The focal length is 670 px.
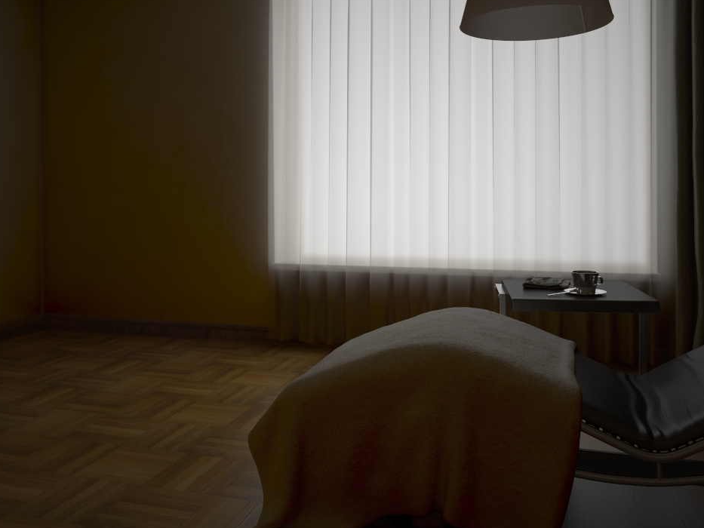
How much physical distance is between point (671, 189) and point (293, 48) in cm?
213

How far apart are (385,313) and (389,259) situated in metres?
0.30

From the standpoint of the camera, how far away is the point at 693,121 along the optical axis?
9.79 feet

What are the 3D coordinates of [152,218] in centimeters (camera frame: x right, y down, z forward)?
(-125, -29, 418)

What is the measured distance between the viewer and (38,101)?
14.2 feet

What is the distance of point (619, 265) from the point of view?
333 centimetres

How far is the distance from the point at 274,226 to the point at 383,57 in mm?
1143

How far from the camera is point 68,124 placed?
4.30 meters

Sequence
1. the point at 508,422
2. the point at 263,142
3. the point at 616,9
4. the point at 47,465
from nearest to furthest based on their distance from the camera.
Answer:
the point at 508,422 < the point at 47,465 < the point at 616,9 < the point at 263,142

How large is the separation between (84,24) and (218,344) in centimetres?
224

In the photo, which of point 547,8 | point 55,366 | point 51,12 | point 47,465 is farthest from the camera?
point 51,12

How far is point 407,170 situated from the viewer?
359 centimetres

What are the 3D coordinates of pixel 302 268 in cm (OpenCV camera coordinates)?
(-28, 2, 382)

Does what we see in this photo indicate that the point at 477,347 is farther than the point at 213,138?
No

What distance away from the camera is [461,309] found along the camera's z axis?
2.23 metres

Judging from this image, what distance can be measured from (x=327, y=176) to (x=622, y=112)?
62.2 inches

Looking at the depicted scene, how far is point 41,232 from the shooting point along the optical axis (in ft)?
14.6

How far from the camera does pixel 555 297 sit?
2409 mm

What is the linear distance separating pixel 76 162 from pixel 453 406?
3.46 m

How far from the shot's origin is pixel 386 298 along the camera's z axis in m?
3.70

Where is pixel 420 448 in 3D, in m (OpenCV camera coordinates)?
(0.17, 0.46, 1.75)

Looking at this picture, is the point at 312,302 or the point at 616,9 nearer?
the point at 616,9

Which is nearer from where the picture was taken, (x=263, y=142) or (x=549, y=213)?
(x=549, y=213)
